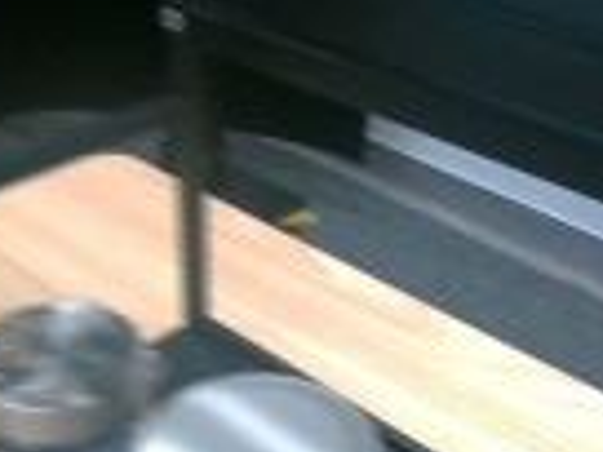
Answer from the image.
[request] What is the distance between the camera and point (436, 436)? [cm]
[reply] 49 cm
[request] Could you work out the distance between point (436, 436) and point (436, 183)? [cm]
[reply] 165 cm
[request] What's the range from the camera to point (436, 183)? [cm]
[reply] 211 cm
